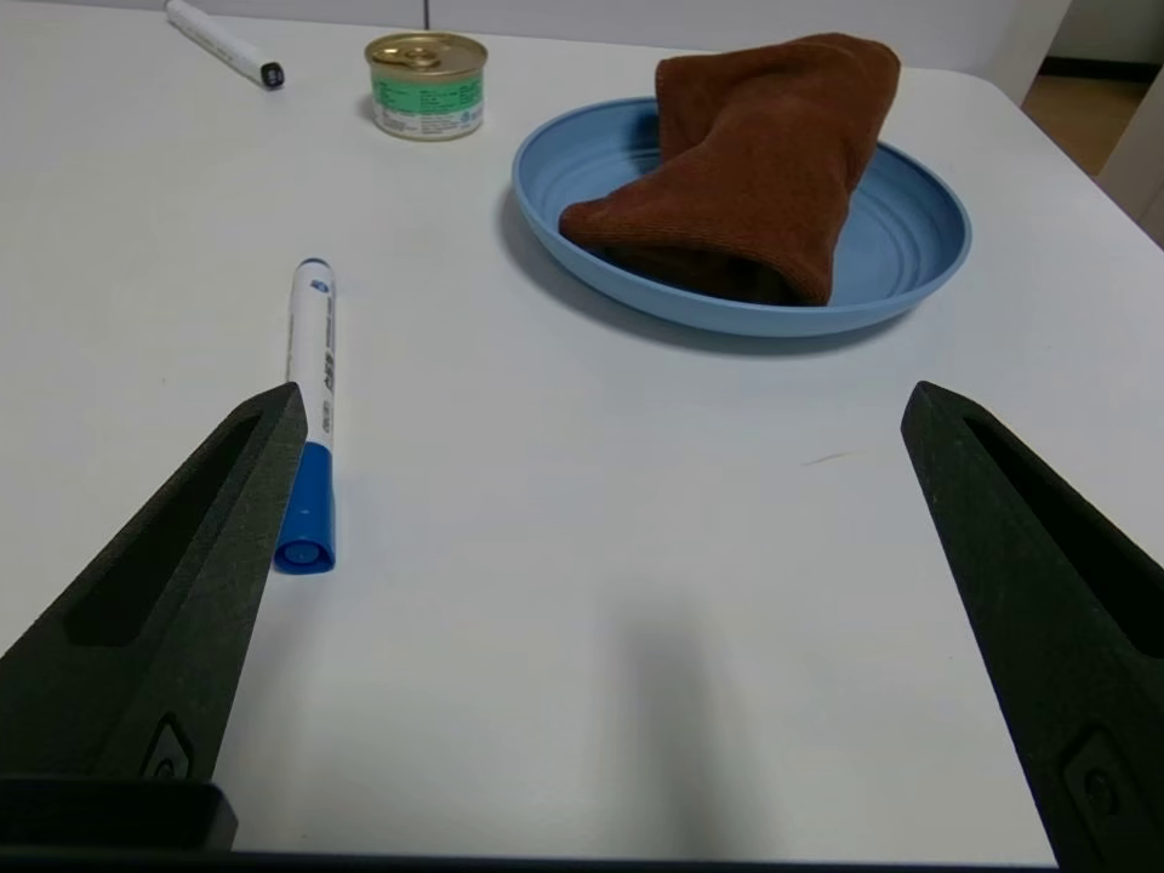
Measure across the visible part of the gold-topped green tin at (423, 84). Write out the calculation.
Real span ≈ 6.0 cm
Edge pixels: (371, 84), (483, 84)
Span in the image = 483 - 371 = 112 px
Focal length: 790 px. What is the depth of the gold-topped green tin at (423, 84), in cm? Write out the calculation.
Distance = focal length × real span / span in the image = 790 × 6.0 / 112 = 42.3 cm
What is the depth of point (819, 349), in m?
0.315
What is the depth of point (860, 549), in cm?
24.2
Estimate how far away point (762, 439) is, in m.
0.275
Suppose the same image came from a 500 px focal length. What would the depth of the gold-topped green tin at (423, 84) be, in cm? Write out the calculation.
Distance = focal length × real span / span in the image = 500 × 6.0 / 112 = 26.8 cm
